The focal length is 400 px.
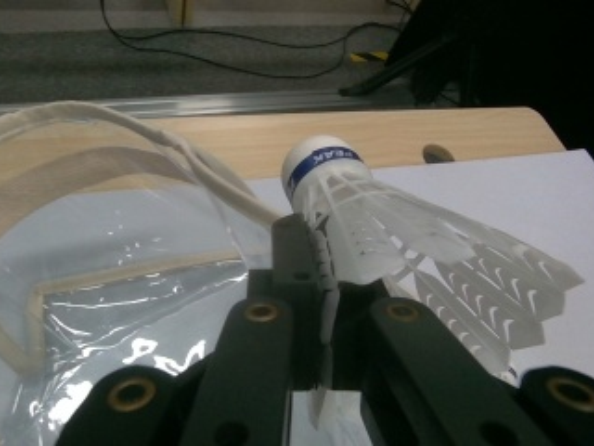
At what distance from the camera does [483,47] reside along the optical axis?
1476 mm

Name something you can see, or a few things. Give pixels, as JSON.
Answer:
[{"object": "white shuttlecock", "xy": [394, 231]}]

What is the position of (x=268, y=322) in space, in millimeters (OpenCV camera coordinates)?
(-5, 17, 69)

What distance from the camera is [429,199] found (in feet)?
1.553

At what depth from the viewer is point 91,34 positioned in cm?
130.1

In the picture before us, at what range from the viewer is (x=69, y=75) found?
120.4cm

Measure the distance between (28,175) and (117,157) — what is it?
0.053 metres

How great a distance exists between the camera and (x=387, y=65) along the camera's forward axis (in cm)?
157.2

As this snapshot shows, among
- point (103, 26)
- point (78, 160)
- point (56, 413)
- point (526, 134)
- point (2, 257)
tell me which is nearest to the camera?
point (78, 160)

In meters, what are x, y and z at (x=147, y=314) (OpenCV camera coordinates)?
(-0.120, 0.074, 0.315)

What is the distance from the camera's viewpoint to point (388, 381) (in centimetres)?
6.5

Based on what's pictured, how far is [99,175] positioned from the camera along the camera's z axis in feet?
0.832

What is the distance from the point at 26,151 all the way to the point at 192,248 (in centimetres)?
19.1

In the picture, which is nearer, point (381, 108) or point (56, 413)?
point (56, 413)

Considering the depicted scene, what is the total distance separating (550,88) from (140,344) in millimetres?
1383

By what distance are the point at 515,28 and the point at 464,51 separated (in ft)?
0.570

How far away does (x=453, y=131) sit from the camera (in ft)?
1.908

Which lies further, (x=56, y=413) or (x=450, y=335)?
(x=56, y=413)
